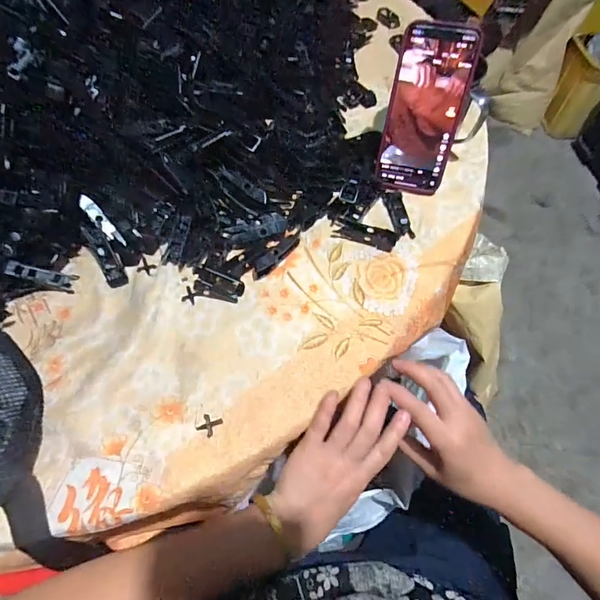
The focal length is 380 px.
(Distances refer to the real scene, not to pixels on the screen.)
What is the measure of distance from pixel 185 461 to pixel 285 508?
0.294 ft

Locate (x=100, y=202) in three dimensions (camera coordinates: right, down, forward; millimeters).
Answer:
(-207, -101, 391)

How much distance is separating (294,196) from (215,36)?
273mm

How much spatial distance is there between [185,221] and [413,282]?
0.25m

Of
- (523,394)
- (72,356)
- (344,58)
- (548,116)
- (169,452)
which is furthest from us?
(548,116)

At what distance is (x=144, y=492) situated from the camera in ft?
0.98

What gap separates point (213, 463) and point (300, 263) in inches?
8.18

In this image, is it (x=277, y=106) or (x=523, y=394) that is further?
(x=523, y=394)

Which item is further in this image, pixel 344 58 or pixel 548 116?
pixel 548 116

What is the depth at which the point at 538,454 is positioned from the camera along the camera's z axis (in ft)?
3.27

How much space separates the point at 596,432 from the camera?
991 millimetres

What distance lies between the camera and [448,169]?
0.46 meters

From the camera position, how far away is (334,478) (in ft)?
1.03

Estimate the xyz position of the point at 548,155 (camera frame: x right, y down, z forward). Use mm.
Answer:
(886, -515, 1342)

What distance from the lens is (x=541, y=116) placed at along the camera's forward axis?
4.520 feet

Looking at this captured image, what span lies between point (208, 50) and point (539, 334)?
3.478 ft

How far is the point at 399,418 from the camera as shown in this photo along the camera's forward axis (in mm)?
340

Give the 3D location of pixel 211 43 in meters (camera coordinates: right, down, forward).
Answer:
(-0.118, -0.340, 0.500)

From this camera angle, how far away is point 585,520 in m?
0.34

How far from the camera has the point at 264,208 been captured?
40.8 centimetres

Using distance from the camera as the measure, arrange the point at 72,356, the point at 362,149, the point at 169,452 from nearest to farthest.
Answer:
the point at 169,452 → the point at 72,356 → the point at 362,149

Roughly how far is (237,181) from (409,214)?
19.4cm
